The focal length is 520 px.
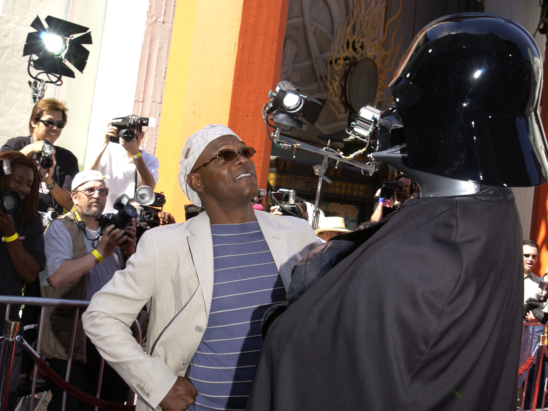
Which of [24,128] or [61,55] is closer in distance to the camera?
[61,55]

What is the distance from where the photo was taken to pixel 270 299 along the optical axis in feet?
6.47

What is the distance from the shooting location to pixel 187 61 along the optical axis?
5.65 metres

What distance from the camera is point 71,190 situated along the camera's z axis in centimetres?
371

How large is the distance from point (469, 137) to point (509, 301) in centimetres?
35

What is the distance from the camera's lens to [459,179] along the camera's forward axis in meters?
1.10

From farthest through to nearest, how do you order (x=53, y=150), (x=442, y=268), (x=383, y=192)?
(x=383, y=192) > (x=53, y=150) > (x=442, y=268)

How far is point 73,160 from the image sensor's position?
4518mm

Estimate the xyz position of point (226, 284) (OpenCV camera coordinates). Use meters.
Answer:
(-0.18, 0.30, 1.97)

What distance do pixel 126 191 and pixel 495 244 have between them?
13.1 ft

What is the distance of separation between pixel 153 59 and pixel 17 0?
2717mm

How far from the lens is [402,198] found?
16.7 ft

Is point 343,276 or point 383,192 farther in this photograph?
point 383,192

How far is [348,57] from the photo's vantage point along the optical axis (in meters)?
10.7

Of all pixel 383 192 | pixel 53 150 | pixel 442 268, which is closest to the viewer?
pixel 442 268

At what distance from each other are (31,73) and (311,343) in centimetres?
790

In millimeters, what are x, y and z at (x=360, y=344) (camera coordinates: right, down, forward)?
(164, 264, 985)

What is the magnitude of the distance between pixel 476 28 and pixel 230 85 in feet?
14.7

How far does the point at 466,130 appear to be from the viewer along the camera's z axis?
1.08m

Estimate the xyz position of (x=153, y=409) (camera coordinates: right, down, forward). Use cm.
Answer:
(-43, 74, 185)

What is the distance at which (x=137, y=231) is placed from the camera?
4172 millimetres

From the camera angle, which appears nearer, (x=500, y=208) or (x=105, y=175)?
(x=500, y=208)

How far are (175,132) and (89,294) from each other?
8.80 ft
